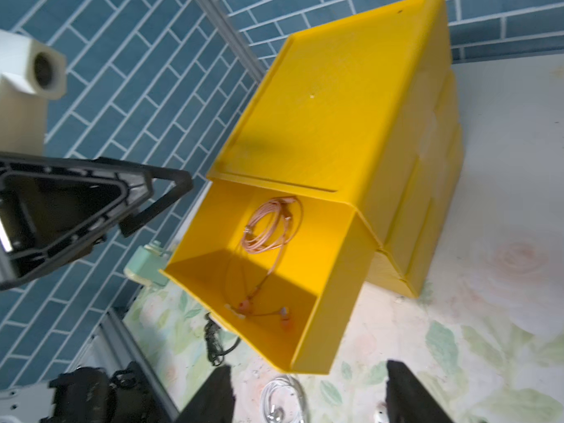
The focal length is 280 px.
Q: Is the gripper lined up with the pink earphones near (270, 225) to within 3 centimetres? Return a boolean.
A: False
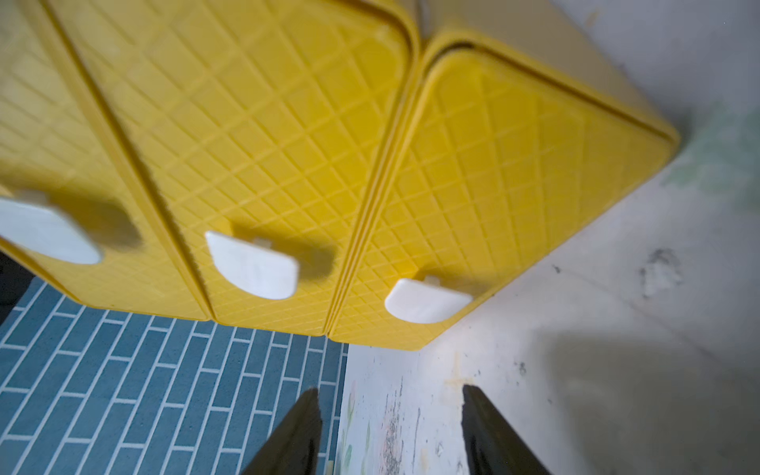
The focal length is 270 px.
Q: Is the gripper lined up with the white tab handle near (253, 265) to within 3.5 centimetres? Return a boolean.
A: False
